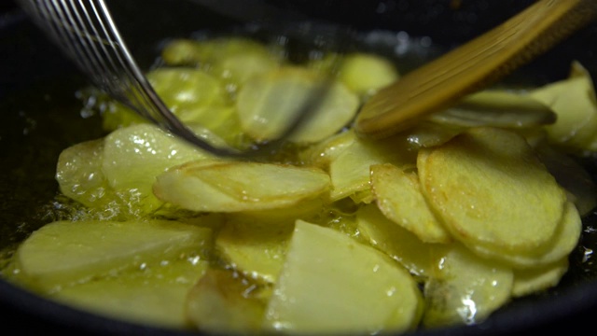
Q1. Distance from the golden brown potato slice at [239, 186] to the pale yellow potato slice at [102, 248]?
A1. 4.3 cm

Q2. What's your best estimate of how long the golden brown potato slice at [239, 186] is?
A2. 5.2 cm

